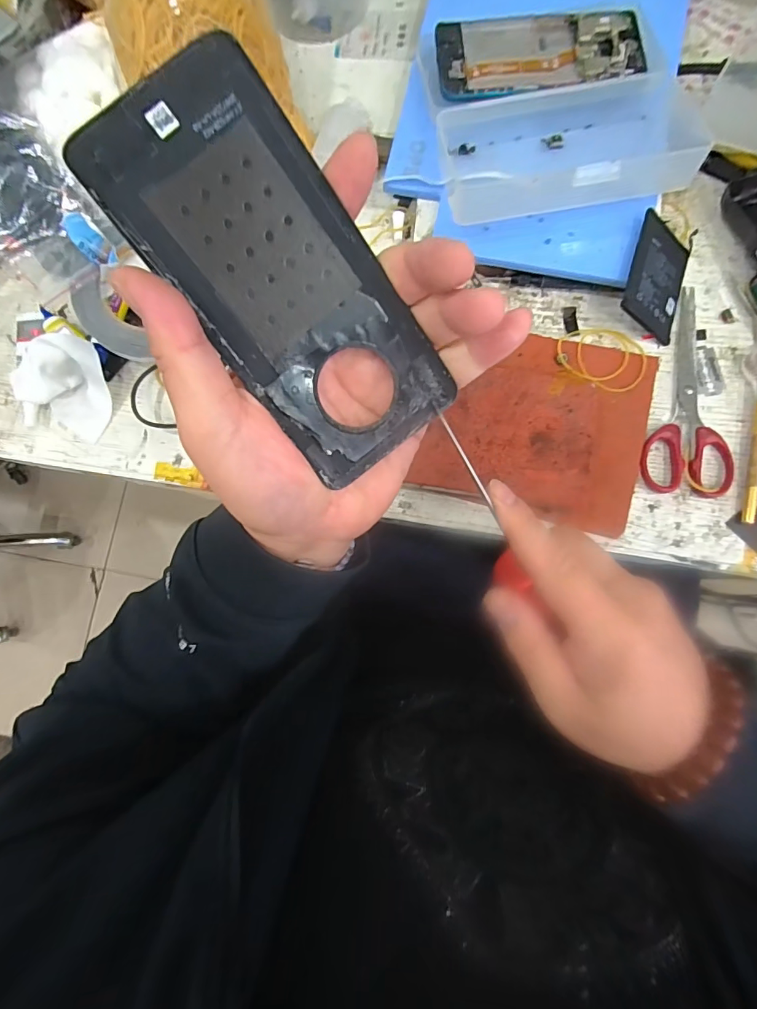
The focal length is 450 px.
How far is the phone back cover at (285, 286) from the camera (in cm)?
17.8
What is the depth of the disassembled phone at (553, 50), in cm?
35.8
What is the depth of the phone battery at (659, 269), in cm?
35.5
